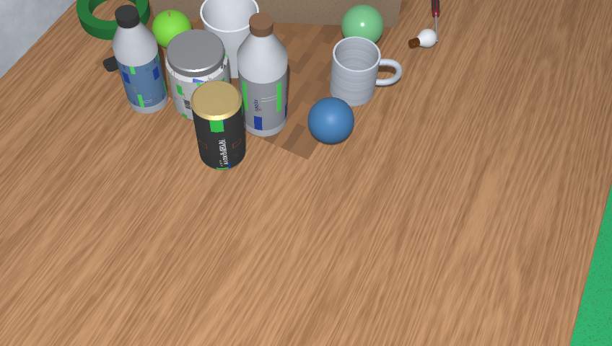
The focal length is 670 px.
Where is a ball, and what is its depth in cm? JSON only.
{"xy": [330, 120], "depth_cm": 92.2}
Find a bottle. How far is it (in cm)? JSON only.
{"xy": [263, 78], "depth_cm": 86.9}
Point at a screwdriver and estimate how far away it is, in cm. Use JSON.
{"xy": [435, 14], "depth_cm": 111.2}
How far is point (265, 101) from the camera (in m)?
0.910
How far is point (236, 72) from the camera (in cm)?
102.2
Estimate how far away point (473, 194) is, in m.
0.934
